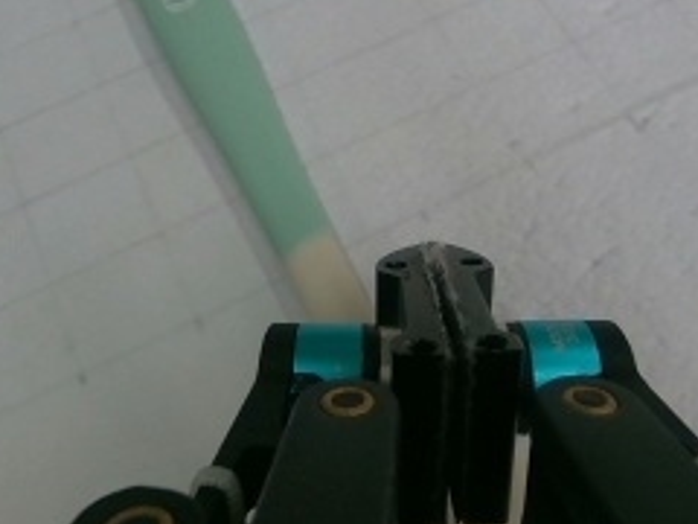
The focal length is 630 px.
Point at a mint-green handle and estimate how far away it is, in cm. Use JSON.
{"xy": [184, 7], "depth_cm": 14.4}
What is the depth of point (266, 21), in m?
0.141
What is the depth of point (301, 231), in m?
0.124
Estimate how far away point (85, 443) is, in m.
0.114
